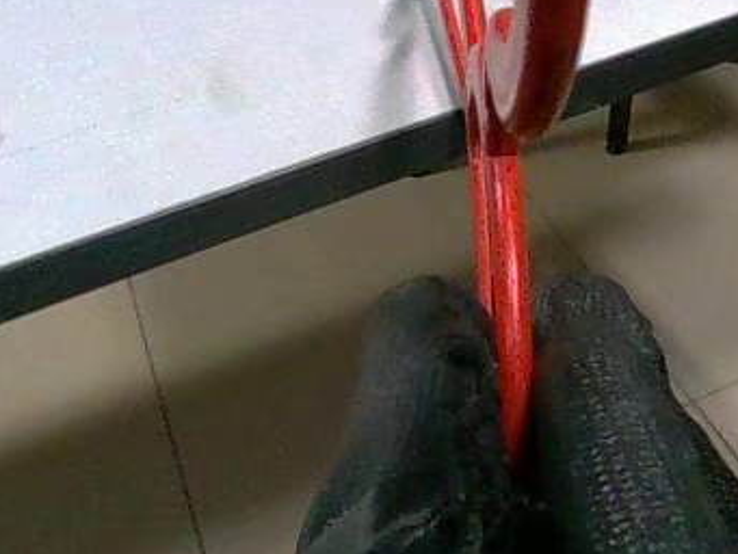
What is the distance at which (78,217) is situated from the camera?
205mm

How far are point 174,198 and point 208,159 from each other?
15 mm

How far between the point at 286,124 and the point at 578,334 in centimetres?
15.5

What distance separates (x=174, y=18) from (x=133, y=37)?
1.4cm

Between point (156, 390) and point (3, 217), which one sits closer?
point (3, 217)

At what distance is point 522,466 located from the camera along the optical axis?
7.2 cm

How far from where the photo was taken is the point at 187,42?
0.250 m

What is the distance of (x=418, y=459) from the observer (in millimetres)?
62

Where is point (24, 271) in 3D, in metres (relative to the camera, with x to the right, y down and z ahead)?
(-0.075, -0.001, 0.198)

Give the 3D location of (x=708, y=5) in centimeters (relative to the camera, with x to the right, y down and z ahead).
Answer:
(9.6, -7.6, 23.5)

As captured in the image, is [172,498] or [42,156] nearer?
[42,156]

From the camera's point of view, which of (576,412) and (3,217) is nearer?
(576,412)

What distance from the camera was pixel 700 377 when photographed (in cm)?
98.8

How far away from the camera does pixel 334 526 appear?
62mm

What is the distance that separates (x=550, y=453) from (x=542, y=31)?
3.2 cm

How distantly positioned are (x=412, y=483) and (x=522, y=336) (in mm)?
25

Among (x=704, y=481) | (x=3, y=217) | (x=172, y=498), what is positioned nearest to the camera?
(x=704, y=481)

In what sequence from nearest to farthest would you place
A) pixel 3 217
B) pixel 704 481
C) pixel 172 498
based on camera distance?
pixel 704 481
pixel 3 217
pixel 172 498

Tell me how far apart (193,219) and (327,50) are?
0.066m

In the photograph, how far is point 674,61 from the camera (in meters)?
0.230

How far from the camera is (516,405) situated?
76 mm

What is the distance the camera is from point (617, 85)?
0.226 metres

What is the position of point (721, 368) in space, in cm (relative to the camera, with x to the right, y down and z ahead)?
(41.4, 10.9, 99.1)
